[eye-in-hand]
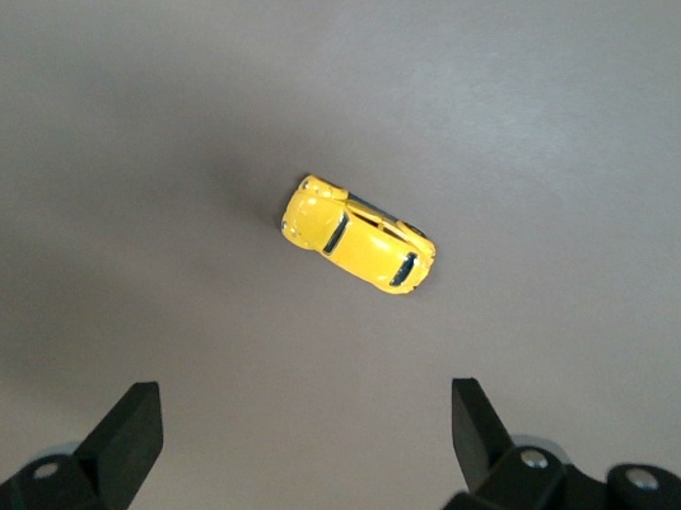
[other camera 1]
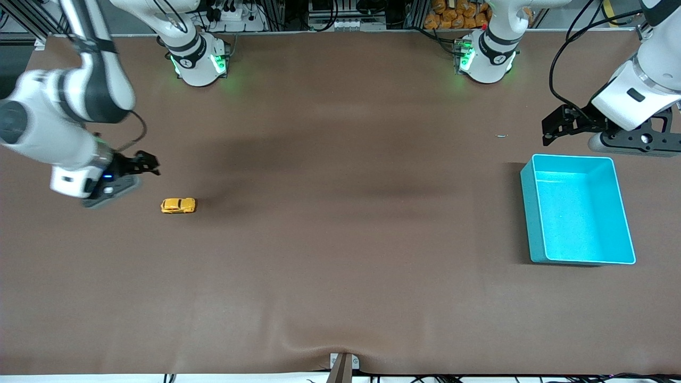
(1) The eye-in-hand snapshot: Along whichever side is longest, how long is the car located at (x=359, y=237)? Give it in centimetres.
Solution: 9.8
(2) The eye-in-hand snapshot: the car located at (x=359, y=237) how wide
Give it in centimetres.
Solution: 4.2
